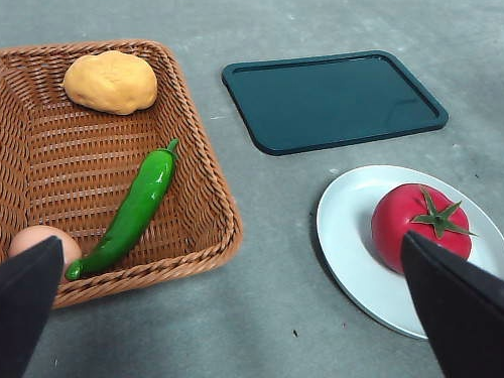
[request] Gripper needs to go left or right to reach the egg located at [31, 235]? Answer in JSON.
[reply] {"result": "left"}
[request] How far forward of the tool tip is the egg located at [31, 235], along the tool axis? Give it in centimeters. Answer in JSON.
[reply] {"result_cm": 19.4}
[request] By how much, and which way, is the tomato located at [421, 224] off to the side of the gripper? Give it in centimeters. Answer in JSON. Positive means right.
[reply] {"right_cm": 15.7}
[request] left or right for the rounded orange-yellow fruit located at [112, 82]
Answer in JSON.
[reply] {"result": "left"}
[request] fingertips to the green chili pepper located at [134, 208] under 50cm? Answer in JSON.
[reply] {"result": true}
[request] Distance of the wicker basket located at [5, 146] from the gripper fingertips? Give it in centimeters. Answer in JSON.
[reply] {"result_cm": 36.2}
